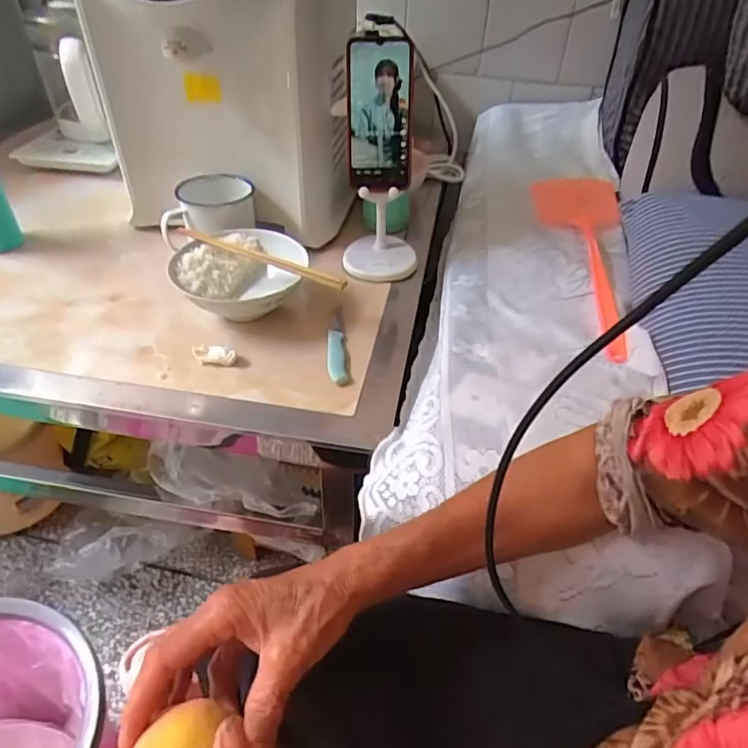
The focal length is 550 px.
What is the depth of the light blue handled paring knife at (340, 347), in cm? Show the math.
Opposite edges: (335, 309), (343, 386)
True span across the view ≈ 8.6 cm
Span in pixels = √((343 - 335)² + (386 - 309)²) = 77 px
Depth = focal length × true span / span in pixels = 550 × 8.6 / 77 = 61.4 cm
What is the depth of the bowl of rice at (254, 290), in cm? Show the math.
Opposite edges: (171, 283), (308, 253)
True span across the view ≈ 16.0 cm
Span in pixels = √((308 - 171)² + (283 - 253)²) = 140 px
Depth = focal length × true span / span in pixels = 550 × 16.0 / 140 = 62.9 cm
